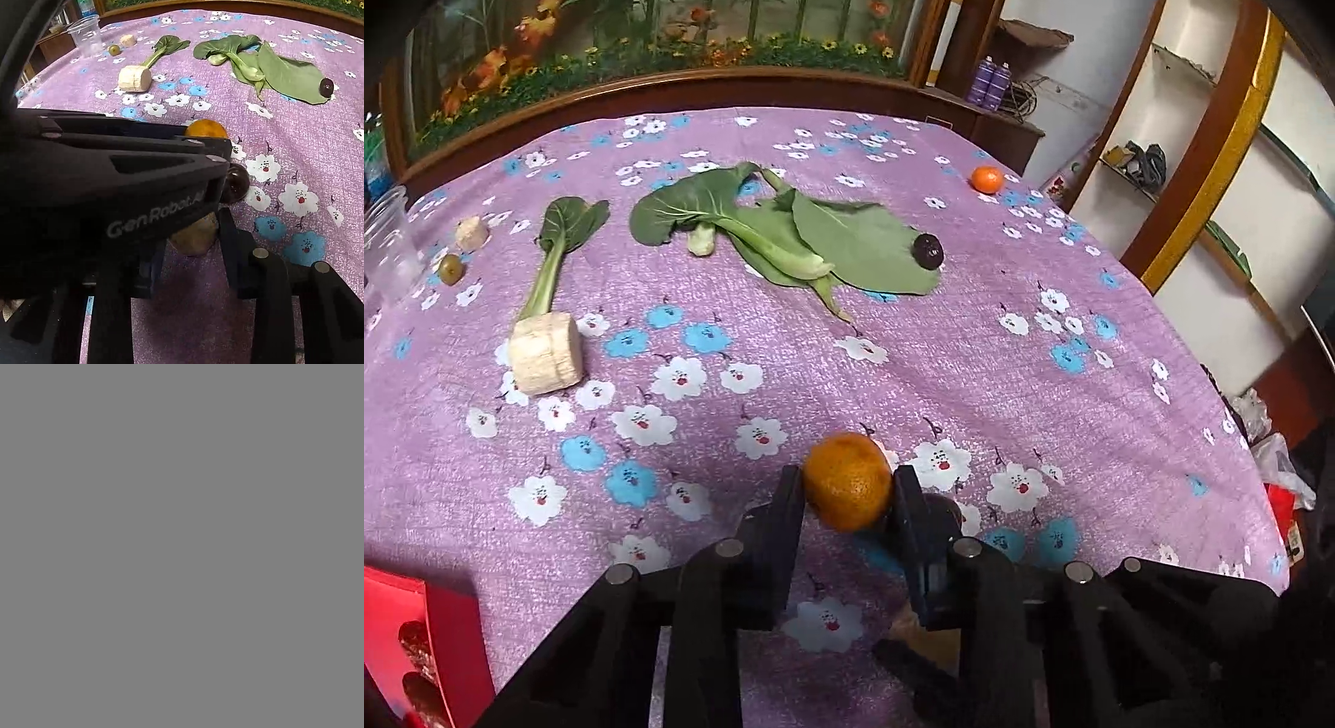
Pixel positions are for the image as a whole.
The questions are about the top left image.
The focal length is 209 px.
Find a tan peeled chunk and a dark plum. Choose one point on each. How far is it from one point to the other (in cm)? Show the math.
Tan peeled chunk: pixel (194, 238), depth ~ 10.6 cm
Dark plum: pixel (236, 184), depth ~ 12.6 cm
Gap across the image ~ 3.8 cm
Depth gap = 12.6 - 10.6 = 2.0 cm
Total distance = sqrt(gap across the image**2 + depth gap**2) = sqrt(3.8**2 + 2.0**2) = 4.3 cm
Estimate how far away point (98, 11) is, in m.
1.077
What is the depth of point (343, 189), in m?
0.128
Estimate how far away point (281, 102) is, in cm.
19.8
